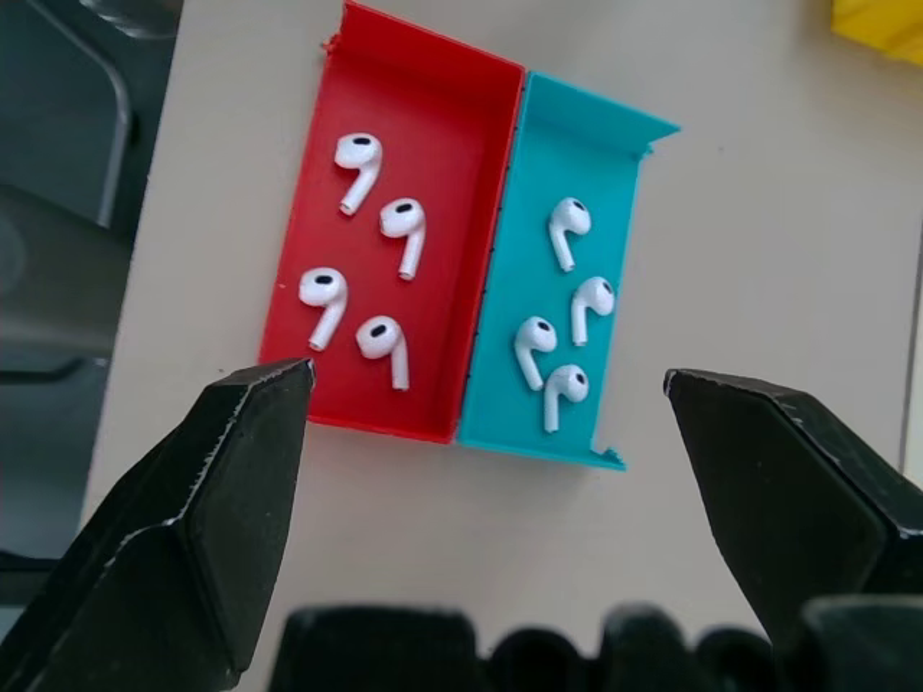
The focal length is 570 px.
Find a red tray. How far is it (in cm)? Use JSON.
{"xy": [430, 94], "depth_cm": 23.7}
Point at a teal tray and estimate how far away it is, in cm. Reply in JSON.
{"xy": [581, 144], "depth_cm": 25.7}
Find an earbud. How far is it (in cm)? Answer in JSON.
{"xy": [356, 150], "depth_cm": 21.7}
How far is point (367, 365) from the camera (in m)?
0.227
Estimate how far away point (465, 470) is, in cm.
23.9
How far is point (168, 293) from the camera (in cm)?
21.1
